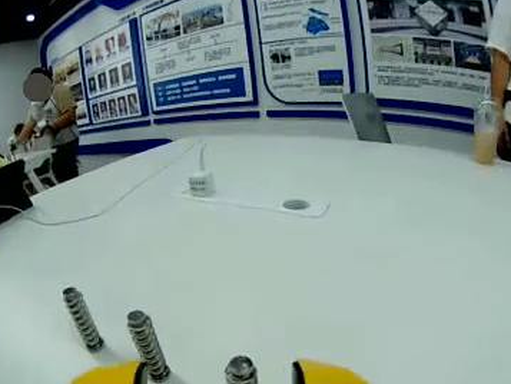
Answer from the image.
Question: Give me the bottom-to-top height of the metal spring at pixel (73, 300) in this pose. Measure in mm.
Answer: Approx. 56 mm.

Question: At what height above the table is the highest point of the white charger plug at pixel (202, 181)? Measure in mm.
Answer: Approx. 41 mm.

